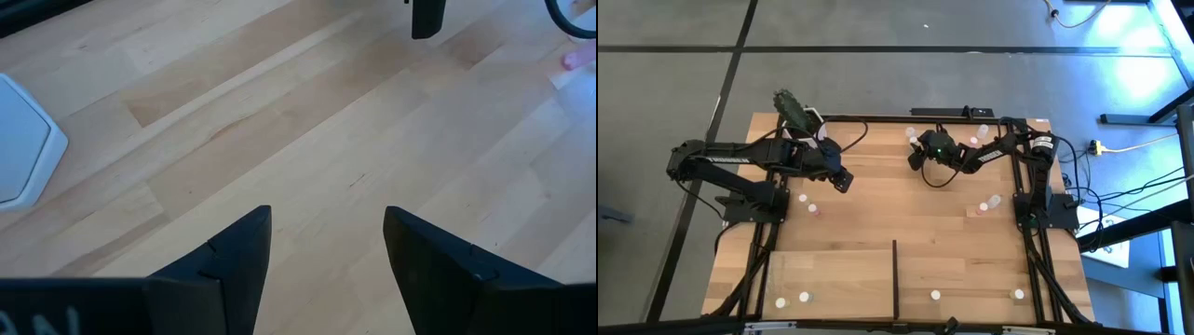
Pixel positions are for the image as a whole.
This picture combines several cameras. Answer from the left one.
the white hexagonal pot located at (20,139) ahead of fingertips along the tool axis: 6 in
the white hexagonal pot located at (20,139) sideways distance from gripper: Left: 9 in
